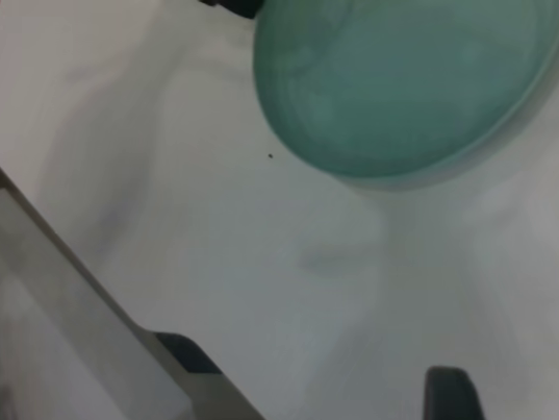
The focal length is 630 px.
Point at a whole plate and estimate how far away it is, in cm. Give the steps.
Position in the image: (410, 83)
Endpoints: (256, 92), (534, 92)
Size in the image = 534 - 256 = 278 px
Real size ≈ 17.4 cm
Distance = focal length · real size / size in the image = 630 · 17.4 / 278 = 39.4 cm
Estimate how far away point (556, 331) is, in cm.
31.6
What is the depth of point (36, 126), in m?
0.58
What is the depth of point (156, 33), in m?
0.52
